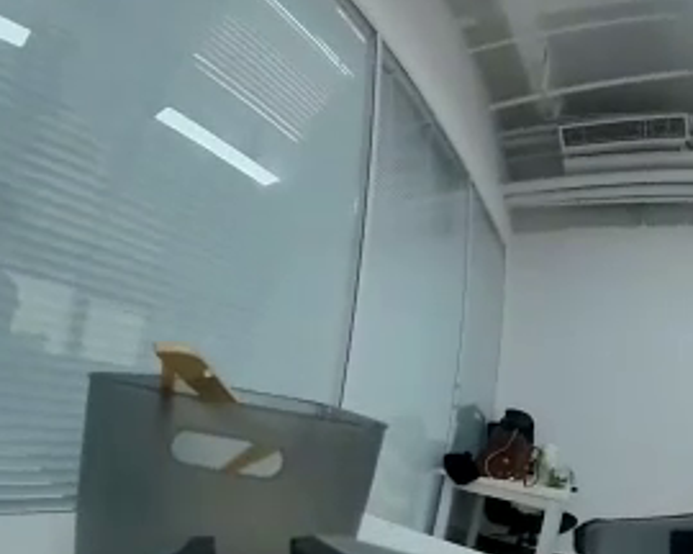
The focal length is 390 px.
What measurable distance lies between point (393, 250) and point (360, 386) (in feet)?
1.635

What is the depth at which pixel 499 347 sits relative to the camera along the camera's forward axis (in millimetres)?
3061

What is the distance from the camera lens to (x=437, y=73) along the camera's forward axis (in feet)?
6.720

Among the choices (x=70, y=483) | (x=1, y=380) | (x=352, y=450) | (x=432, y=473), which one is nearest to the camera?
(x=352, y=450)

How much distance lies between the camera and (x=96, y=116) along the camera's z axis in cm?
53.4

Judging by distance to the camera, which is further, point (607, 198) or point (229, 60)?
point (607, 198)

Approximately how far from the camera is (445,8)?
8.037 feet

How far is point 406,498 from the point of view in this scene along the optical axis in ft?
4.799

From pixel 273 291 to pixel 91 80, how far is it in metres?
0.543

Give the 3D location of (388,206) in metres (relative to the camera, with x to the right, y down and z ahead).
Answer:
(0.147, -0.243, 1.377)

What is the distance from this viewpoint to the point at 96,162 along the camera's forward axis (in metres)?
0.530

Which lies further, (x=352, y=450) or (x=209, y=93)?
(x=209, y=93)

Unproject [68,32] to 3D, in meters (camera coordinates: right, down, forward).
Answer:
(-0.419, -0.424, 0.494)

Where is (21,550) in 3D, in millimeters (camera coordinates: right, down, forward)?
(-355, 300, 267)

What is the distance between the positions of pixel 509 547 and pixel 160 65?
3502 mm

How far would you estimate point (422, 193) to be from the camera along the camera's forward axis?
1674 mm

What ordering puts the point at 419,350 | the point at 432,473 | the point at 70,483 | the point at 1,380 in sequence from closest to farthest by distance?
the point at 1,380, the point at 70,483, the point at 419,350, the point at 432,473

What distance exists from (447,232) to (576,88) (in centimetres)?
174.0

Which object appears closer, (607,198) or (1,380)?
(1,380)

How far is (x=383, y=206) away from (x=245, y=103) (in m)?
0.636

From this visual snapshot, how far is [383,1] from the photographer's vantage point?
157.1cm

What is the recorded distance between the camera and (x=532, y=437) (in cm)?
280.2

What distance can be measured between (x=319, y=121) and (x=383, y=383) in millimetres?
829
